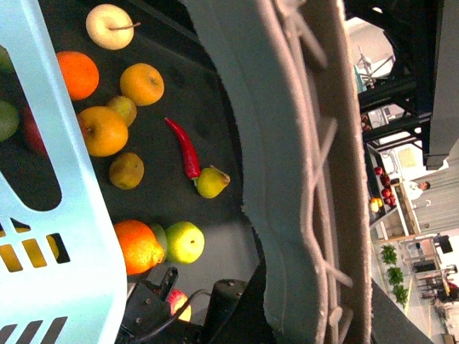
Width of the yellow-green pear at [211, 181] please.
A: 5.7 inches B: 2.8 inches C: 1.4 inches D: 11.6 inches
B
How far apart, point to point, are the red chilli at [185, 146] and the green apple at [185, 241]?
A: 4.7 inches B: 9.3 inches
B
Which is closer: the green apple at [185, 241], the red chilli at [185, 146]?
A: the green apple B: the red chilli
A
